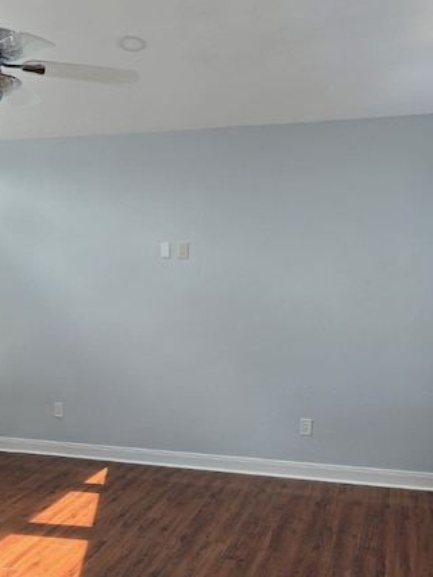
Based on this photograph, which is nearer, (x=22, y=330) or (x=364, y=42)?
(x=364, y=42)

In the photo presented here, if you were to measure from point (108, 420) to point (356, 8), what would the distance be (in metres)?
3.28

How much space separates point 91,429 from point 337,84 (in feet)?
9.96

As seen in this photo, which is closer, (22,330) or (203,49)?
(203,49)

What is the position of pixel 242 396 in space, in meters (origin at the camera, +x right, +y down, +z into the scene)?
(0.19, 0.81, 5.36)

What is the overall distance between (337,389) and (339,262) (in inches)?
34.9

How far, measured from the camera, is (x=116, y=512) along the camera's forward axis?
4409 mm

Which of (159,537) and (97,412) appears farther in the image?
(97,412)

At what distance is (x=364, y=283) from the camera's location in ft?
17.0

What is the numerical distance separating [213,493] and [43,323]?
6.43 feet

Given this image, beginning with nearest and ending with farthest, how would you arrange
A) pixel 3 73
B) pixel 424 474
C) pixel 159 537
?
pixel 3 73
pixel 159 537
pixel 424 474

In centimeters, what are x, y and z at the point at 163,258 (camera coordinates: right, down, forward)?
(-40, -21, 547)

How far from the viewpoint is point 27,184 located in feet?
18.7

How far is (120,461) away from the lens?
5576 mm

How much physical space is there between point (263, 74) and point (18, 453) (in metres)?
3.40

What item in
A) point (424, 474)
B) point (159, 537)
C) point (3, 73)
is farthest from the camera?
point (424, 474)

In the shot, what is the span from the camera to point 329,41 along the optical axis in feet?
14.5

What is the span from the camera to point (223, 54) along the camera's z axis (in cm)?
457

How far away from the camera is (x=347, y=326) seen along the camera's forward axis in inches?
205

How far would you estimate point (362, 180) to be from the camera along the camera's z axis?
17.0 ft

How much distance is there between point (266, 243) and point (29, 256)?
1.87 metres

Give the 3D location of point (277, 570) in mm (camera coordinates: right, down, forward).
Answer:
(321, 1459, 3629)

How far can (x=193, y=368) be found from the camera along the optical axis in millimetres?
5442
